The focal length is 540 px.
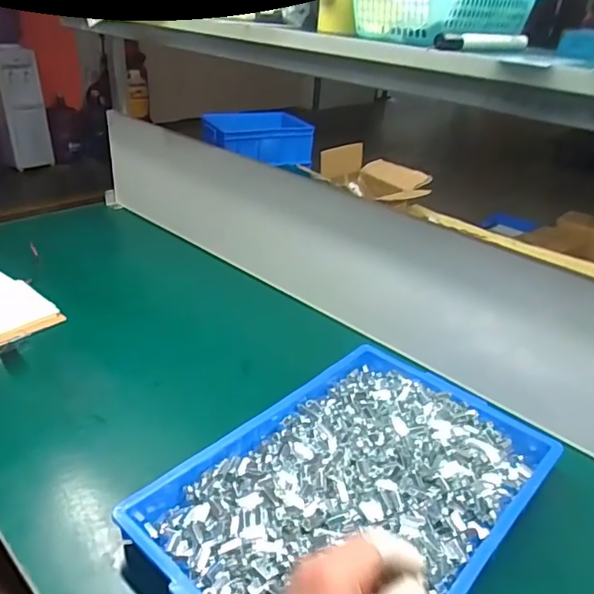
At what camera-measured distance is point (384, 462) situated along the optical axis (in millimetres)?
583

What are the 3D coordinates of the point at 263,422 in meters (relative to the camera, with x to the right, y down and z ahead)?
(-0.041, 0.153, 0.651)

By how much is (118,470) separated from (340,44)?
0.62 m

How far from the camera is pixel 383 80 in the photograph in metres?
0.65

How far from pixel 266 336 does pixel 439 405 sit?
299 mm

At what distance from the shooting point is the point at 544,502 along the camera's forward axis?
59.3 cm

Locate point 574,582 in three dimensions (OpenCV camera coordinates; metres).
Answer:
(0.271, 0.279, 0.523)

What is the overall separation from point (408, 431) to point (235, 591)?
0.26 m

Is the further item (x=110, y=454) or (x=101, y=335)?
(x=101, y=335)

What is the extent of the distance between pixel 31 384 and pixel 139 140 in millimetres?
628

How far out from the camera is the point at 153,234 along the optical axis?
1.20m

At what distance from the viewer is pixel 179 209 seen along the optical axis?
116.0 cm

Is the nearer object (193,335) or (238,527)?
(238,527)

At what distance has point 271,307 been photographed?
36.77 inches

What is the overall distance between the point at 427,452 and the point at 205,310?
48.1cm

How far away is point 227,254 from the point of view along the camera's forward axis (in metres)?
1.10

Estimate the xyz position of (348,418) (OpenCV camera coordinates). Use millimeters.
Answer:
(61, 145, 640)

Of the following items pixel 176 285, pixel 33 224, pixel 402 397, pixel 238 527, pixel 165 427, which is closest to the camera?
pixel 238 527

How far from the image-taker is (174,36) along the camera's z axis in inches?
33.77

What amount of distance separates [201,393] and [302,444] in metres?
0.22

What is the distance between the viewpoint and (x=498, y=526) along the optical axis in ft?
1.74

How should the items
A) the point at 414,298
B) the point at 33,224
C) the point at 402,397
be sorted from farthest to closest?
the point at 33,224 → the point at 414,298 → the point at 402,397
